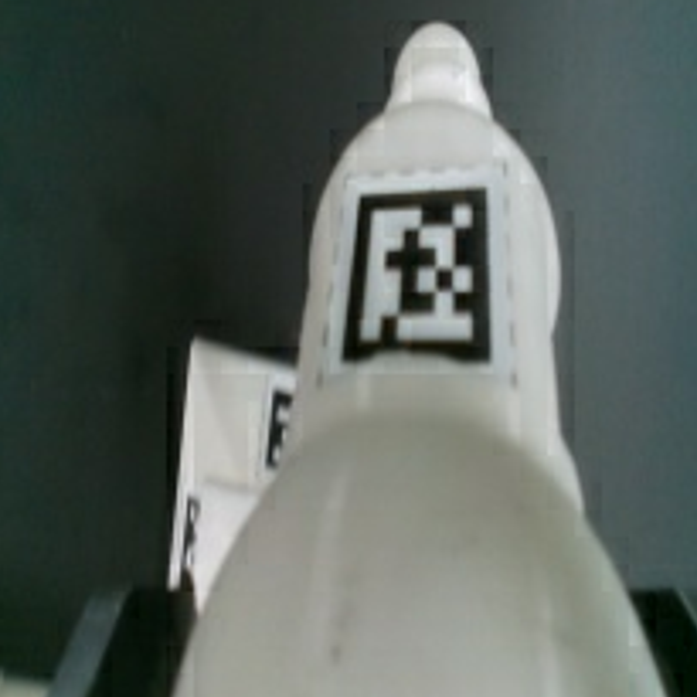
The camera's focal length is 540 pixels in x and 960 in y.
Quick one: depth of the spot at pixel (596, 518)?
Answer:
About 9.8 inches
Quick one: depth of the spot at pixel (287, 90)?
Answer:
About 8.7 inches
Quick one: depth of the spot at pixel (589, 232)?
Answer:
About 9.4 inches
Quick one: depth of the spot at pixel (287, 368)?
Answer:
About 8.7 inches
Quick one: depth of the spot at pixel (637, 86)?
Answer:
About 9.3 inches
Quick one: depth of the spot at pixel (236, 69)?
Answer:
About 8.6 inches
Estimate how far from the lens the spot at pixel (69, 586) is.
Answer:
About 8.8 inches
